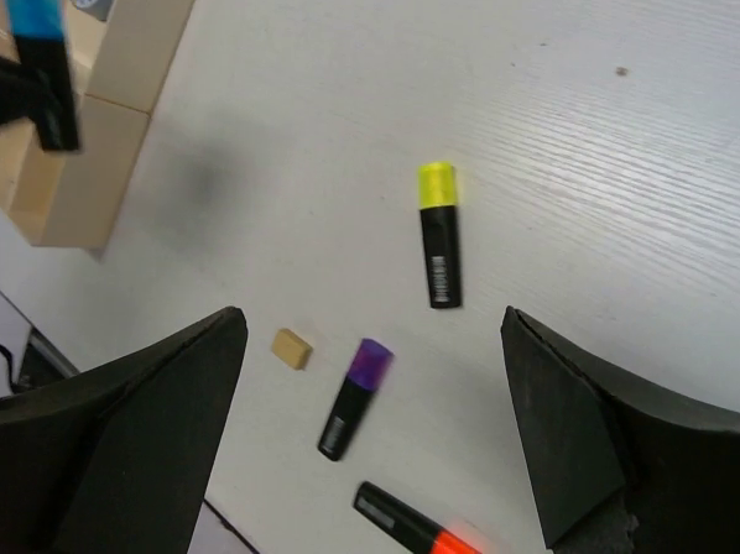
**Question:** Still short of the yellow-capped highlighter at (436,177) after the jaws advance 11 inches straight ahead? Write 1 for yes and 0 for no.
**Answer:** 0

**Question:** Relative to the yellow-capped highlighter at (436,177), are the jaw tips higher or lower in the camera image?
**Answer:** lower

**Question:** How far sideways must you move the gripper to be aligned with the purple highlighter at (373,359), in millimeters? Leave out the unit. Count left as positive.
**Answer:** +10

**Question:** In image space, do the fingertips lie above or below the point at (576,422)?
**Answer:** above

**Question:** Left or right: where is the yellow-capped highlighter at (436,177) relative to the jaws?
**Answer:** right

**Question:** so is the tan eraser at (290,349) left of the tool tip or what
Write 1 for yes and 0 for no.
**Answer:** 1

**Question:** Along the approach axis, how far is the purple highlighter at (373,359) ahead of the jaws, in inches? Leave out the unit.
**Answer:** 3.8

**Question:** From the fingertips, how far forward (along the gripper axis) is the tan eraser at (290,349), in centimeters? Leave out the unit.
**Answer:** 12.2

